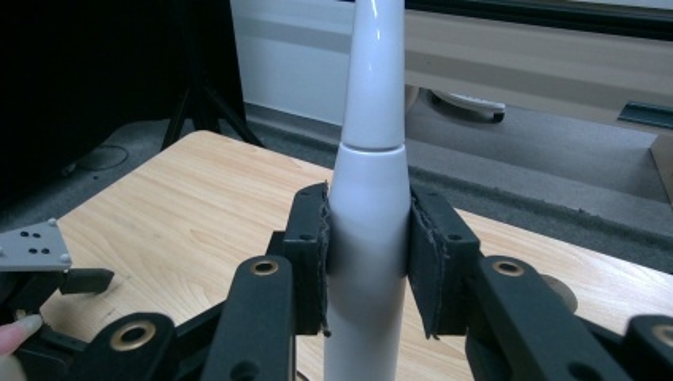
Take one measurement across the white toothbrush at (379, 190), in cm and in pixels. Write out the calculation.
True span: about 2.1 cm
Opposite edges: (329, 189), (408, 191)
Apparent span = sqrt((408 - 329)^2 + (191 - 189)^2) = 79 px
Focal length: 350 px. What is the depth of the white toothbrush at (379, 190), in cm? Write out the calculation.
Distance from the camera = focal length * true span / apparent span = 350 * 2.1 / 79 = 9.3 cm
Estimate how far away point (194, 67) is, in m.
1.262
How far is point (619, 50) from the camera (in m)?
0.976
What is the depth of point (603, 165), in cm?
141.8
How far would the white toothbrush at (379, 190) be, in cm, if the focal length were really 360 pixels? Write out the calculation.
Distance from the camera = focal length * true span / apparent span = 360 * 2.1 / 79 = 9.6 cm
